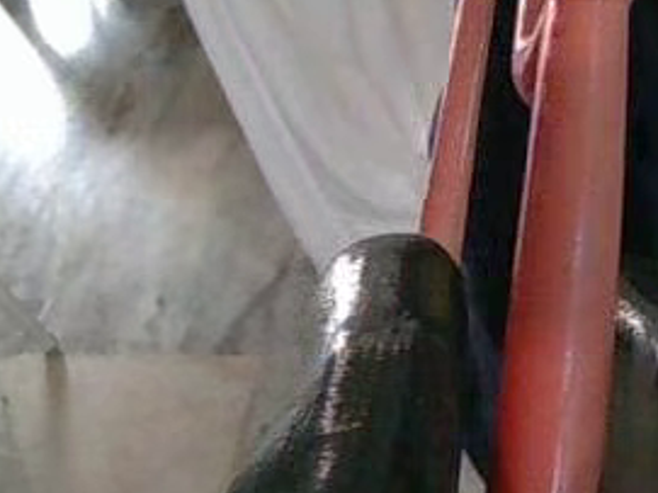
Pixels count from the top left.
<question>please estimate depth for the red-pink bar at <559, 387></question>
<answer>7.6 centimetres</answer>
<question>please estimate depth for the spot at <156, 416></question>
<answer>109.9 centimetres</answer>
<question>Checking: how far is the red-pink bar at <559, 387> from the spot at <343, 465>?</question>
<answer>2.1 centimetres</answer>
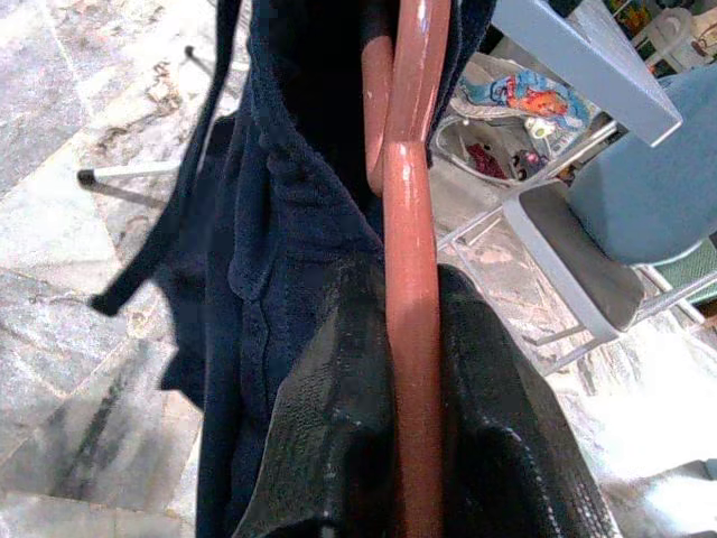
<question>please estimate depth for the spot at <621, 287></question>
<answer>102.2 centimetres</answer>
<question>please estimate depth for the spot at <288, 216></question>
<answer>11.7 centimetres</answer>
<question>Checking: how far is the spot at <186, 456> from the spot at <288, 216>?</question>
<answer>76.7 centimetres</answer>
